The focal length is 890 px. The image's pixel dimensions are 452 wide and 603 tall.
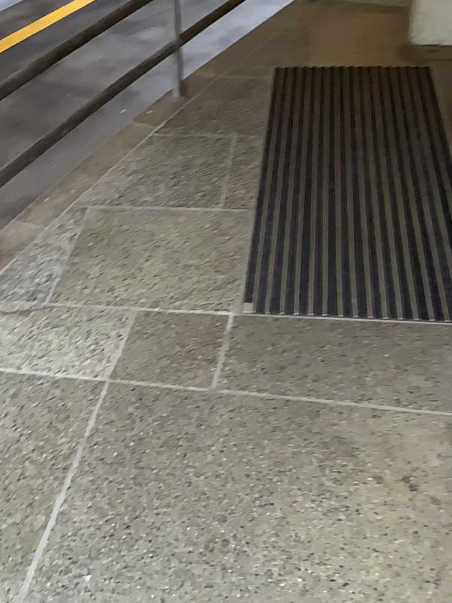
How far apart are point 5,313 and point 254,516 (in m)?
0.97

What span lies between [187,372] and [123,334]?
0.23 metres

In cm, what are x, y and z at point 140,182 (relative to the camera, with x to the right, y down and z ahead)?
(-29, -40, 302)

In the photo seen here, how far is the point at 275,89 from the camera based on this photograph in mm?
3552

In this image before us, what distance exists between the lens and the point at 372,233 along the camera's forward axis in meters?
2.72

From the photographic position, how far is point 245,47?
12.9ft

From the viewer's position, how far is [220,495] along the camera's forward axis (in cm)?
191

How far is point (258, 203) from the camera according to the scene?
2.88m

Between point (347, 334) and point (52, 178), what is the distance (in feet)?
4.05

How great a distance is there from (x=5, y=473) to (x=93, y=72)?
154 cm

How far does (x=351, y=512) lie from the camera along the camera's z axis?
1860mm

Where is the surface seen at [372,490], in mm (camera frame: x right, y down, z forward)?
(302, 389, 1904)

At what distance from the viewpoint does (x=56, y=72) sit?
2.81 metres

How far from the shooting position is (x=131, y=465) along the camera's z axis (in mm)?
1984

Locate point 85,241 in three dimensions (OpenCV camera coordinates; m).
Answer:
(-0.43, -0.18, 2.73)

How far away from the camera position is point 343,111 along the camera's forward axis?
11.2 feet

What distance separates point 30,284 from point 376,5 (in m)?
2.64
